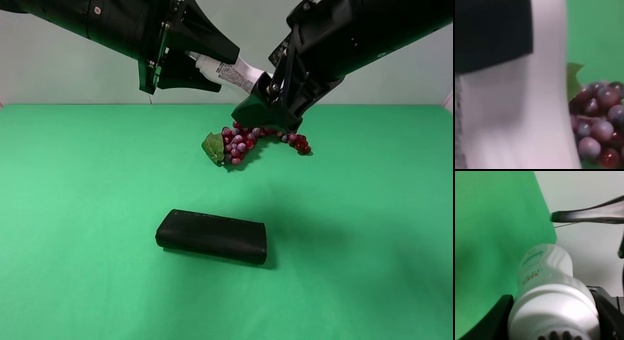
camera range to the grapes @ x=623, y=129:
15.5 inches
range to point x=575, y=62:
18.1 inches
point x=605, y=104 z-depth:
15.8 inches
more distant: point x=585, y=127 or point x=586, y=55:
point x=586, y=55
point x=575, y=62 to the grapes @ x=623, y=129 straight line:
3.8 inches
